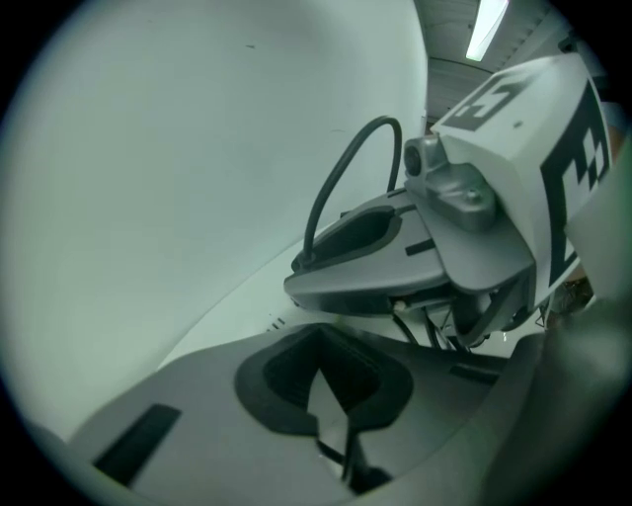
The distance from the camera to the surface at column 211, row 217 is 0.113 m.
In camera coordinates, the surface at column 199, row 136 has a depth of 0.076 m.
By my estimate, the surface at column 345, row 202 is 0.298 m from the camera.
distance from the surface at column 199, row 136 to the surface at column 249, row 141 is roughly 0.044 m
Relative to the camera, the surface at column 438, row 210 sits at a depth of 0.070 m.
